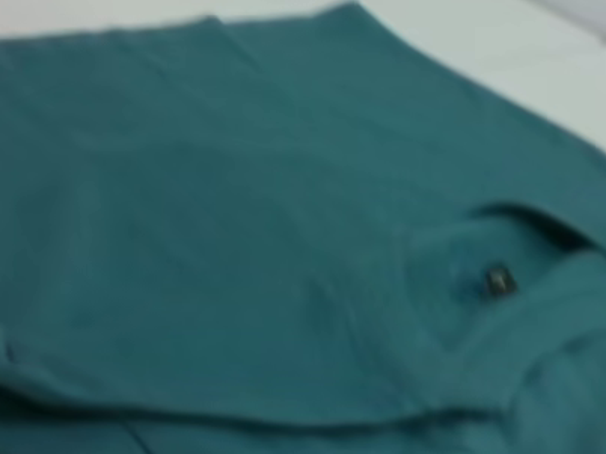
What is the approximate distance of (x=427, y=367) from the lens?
0.365 metres

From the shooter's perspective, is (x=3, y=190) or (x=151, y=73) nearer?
(x=3, y=190)

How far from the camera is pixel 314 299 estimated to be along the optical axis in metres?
0.386

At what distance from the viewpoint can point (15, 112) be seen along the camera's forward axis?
45.3cm

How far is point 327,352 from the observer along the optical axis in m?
0.359

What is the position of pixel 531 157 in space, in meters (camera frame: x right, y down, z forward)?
(0.145, -0.044, 0.598)

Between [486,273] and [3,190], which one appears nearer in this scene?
[3,190]

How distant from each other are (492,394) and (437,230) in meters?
0.122

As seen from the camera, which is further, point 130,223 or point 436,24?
point 436,24

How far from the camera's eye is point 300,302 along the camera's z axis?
382 mm

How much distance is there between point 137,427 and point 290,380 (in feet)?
0.218

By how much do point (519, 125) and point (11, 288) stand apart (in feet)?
1.335

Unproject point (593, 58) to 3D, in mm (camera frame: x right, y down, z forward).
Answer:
(264, -154, 866)

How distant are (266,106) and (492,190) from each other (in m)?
0.141

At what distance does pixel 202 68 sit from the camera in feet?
1.870

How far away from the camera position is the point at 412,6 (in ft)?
2.737

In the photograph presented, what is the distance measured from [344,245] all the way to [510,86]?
1.127ft

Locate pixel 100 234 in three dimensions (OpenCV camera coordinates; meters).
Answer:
(-0.085, 0.003, 0.383)

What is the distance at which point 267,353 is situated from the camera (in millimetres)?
348

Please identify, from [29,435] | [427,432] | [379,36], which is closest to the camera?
[29,435]

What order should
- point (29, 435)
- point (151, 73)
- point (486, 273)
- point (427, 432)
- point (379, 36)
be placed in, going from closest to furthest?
point (29, 435), point (427, 432), point (486, 273), point (151, 73), point (379, 36)

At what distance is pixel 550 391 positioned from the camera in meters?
0.379

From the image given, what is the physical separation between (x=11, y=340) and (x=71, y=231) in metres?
0.080
